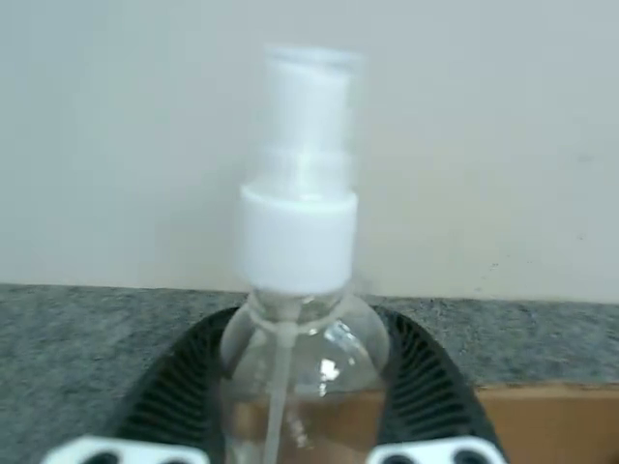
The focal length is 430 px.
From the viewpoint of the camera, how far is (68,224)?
0.773 ft

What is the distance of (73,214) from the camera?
0.23 metres

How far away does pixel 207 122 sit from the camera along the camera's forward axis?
201mm

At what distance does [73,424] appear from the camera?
0.18 m

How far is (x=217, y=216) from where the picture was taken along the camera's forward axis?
22.8 cm

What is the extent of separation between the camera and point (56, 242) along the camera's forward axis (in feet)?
0.79

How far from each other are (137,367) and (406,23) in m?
0.19

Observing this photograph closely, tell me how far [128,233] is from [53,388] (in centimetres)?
8.2

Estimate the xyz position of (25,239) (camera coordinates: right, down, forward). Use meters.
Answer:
(-0.163, 0.004, 0.242)

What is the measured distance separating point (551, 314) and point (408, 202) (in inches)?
4.04

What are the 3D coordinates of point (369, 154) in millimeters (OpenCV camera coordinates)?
(23, -37, 206)

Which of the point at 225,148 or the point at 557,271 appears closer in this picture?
the point at 225,148

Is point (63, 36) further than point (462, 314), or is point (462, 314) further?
point (462, 314)

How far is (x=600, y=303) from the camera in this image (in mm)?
246

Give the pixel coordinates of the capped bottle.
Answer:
(297, 251)

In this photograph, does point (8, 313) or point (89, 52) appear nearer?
point (89, 52)

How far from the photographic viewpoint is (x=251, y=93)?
0.633 feet

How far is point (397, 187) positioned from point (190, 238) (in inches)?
4.48
